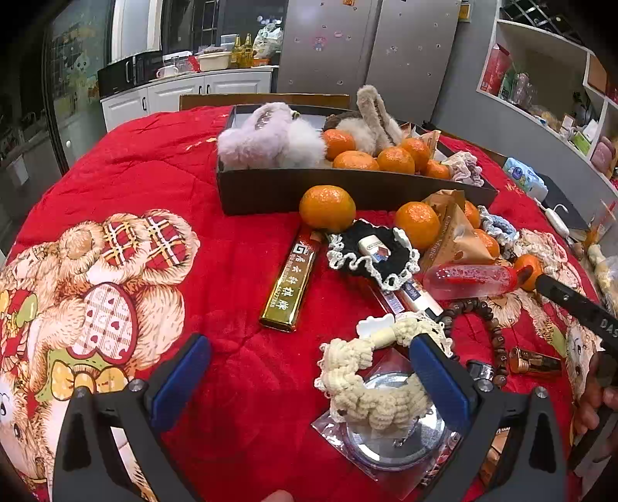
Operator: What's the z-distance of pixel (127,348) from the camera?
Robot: about 3.9 in
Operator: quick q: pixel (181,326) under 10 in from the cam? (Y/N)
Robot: Y
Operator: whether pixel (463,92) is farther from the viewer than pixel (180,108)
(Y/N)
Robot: Y
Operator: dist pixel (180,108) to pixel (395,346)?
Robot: about 28.0 in
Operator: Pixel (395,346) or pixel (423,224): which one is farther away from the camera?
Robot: pixel (423,224)
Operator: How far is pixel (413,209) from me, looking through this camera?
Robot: about 6.4 in
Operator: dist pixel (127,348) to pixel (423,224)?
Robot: about 8.3 in
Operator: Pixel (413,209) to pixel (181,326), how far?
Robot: about 6.9 in
